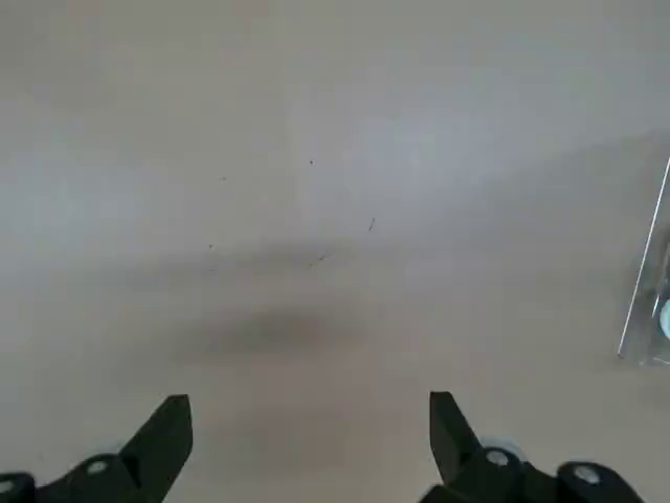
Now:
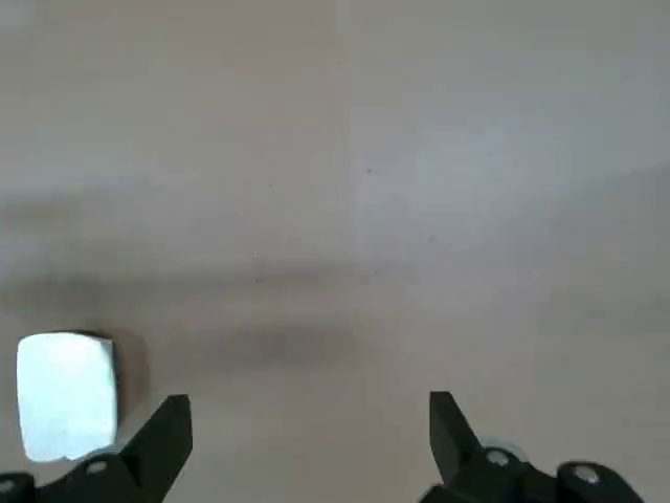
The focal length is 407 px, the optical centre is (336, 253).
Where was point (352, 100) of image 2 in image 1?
[285, 94]
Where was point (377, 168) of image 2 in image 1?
[312, 159]
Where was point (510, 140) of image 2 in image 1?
[434, 129]
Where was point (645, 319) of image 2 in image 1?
[559, 289]
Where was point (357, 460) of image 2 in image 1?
[308, 432]
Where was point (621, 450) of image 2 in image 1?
[541, 405]
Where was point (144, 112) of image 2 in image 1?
[82, 111]
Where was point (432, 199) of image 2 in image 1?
[365, 187]
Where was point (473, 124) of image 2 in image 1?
[400, 114]
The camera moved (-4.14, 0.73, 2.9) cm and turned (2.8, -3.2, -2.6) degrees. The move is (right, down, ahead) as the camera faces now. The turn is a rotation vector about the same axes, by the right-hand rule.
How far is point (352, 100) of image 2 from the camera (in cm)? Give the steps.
Same point in image 1: (285, 94)
Lens distortion: small
Corrected for the turn = (285, 94) rotated by (-2.8, 3.2, 2.6) degrees = (315, 116)
Disparity in x = 315 - 352 = -37 px
Pixels from centre = 315 - 336 = -21 px
Depth = (focal length * move right - pixels from centre * move ahead) / disparity = (407 * (-4.14) - (-21) * 2.9) / (-37) = (-1684.98 - (-60.9)) / (-37) = -1624.08 / (-37) = 43.9 cm
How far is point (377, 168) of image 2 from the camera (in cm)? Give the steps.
Same point in image 1: (312, 159)
Lens distortion: small
Corrected for the turn = (312, 159) rotated by (-2.8, 3.2, 2.6) degrees = (339, 179)
Disparity in x = 339 - 377 = -38 px
Pixels from centre = 339 - 336 = 3 px
Depth = (focal length * move right - pixels from centre * move ahead) / disparity = (407 * (-4.14) - 3 * 2.9) / (-38) = (-1684.98 - 8.7) / (-38) = -1693.68 / (-38) = 44.6 cm
